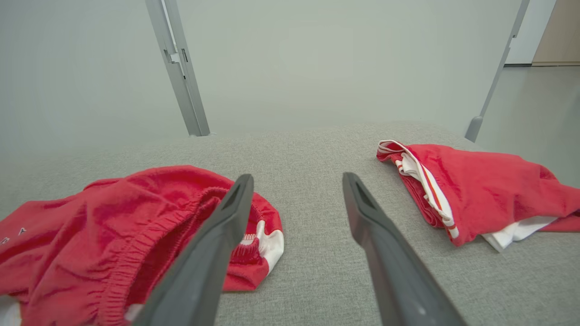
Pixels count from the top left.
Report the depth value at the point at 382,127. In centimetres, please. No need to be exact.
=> approximately 44cm
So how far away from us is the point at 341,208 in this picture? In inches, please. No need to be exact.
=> approximately 10in
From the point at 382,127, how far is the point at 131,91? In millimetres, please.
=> approximately 726mm
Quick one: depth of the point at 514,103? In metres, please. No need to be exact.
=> approximately 2.06m
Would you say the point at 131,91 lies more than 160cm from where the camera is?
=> no
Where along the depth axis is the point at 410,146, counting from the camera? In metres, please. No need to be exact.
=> approximately 0.31m
